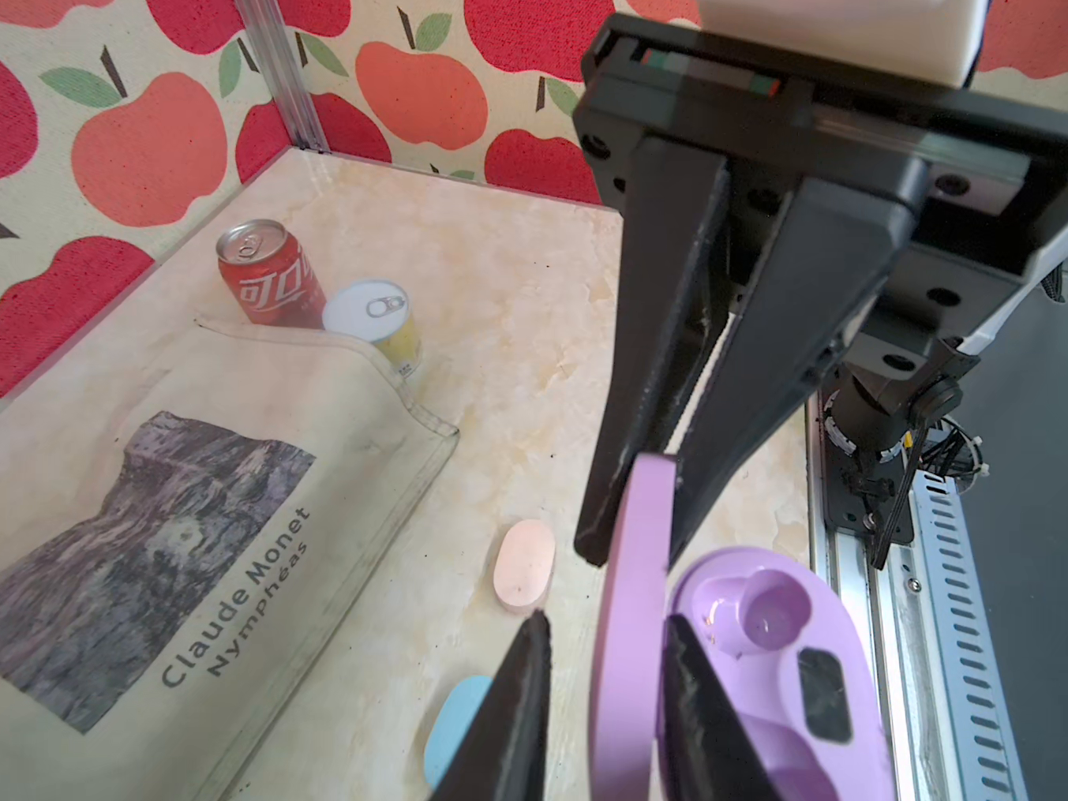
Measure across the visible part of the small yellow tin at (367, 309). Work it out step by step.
Real span ≈ 8.6 cm
Edges: (338, 292), (420, 342)
Span in pixels = √((420 - 338)² + (342 - 292)²) = 96 px
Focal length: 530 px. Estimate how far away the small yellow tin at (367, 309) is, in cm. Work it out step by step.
Distance = focal length × real span / span in pixels = 530 × 8.6 / 96 = 47.5 cm
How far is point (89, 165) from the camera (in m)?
0.542
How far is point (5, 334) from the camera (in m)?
0.497
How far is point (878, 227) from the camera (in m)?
0.095
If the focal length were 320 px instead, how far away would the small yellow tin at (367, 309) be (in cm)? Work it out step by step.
Distance = focal length × real span / span in pixels = 320 × 8.6 / 96 = 28.7 cm
